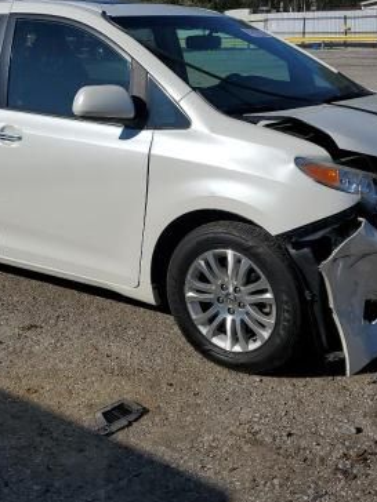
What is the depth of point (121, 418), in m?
3.631
